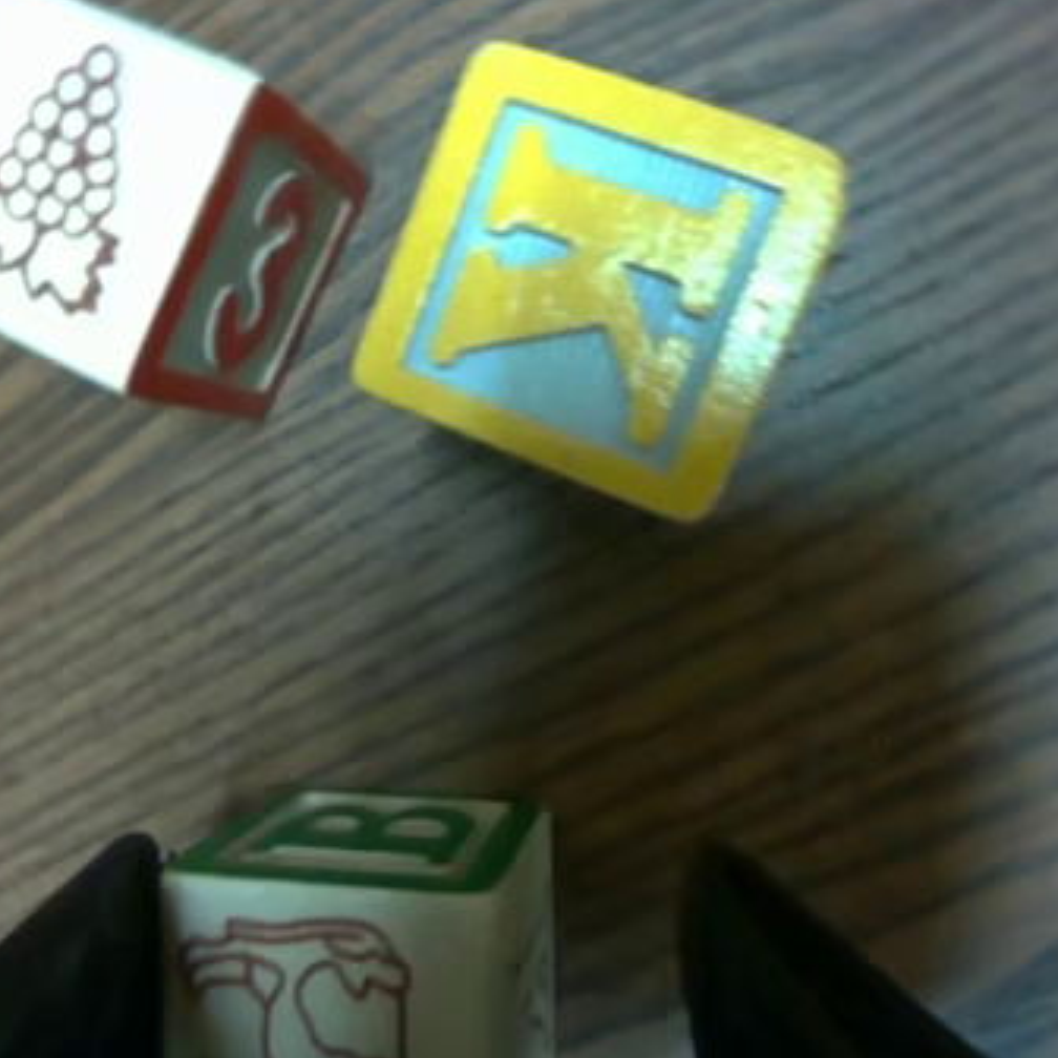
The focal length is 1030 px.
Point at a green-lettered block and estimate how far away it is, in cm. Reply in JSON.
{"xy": [357, 898], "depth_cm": 8.2}
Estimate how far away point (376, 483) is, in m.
0.11
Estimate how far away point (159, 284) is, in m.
0.09
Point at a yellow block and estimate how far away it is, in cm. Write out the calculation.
Location: (599, 272)
Endpoints: (527, 459), (673, 93)
Apparent size = √((673 - 527)² + (459 - 93)²) = 394 px
Actual size ≈ 3.0 cm
Distance from the camera = focal length × actual size / apparent size = 1030 × 3.0 / 394 = 7.8 cm
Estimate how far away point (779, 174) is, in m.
0.07
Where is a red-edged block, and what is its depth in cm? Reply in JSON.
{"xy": [105, 187], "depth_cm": 8.8}
